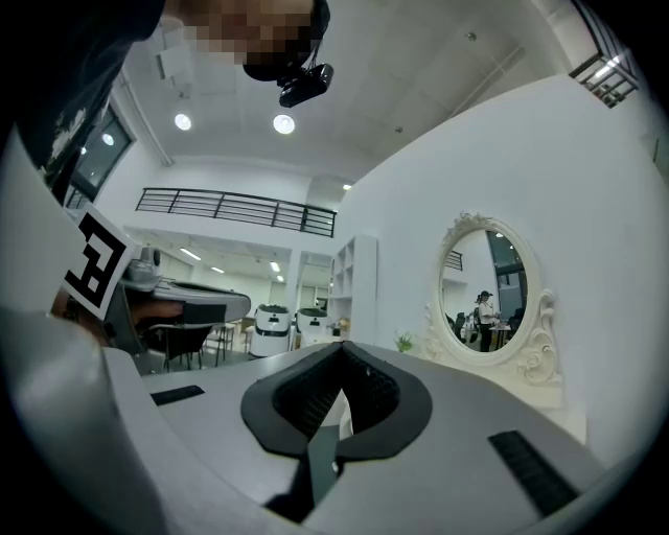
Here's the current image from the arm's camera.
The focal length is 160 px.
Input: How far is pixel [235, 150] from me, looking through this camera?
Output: 348.8 cm
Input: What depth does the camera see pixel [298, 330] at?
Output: 239.8 cm
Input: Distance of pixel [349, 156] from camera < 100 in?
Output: no
